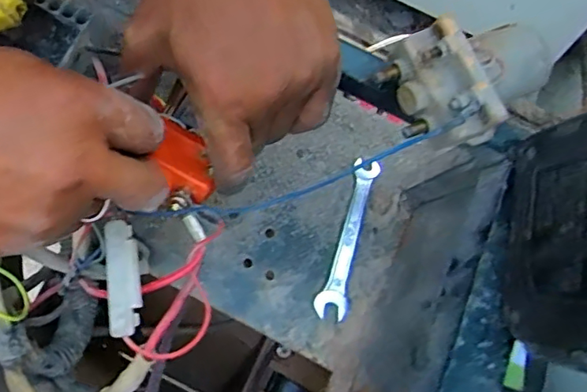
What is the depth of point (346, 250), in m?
0.38
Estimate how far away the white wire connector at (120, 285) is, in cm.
26.1
